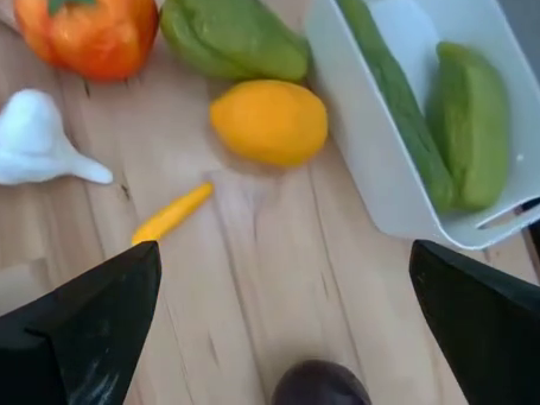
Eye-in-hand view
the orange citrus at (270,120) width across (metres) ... 0.053
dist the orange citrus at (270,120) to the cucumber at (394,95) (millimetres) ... 90
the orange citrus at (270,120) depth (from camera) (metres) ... 0.236
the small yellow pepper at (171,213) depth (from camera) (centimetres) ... 25.4
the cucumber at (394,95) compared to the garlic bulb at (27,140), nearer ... garlic bulb
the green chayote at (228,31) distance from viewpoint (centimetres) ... 22.7
